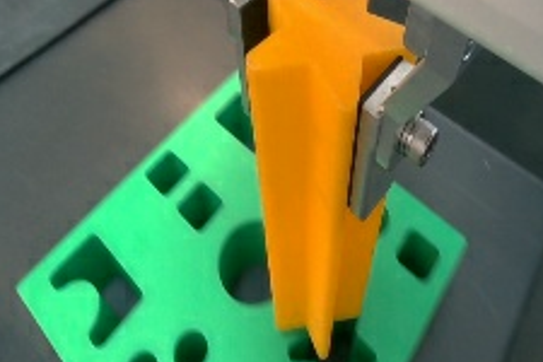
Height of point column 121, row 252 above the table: 0.05 m
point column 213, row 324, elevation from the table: 0.05 m
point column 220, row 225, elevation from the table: 0.05 m
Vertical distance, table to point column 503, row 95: 0.04 m
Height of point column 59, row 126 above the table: 0.00 m
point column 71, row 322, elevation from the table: 0.05 m
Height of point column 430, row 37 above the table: 0.23 m
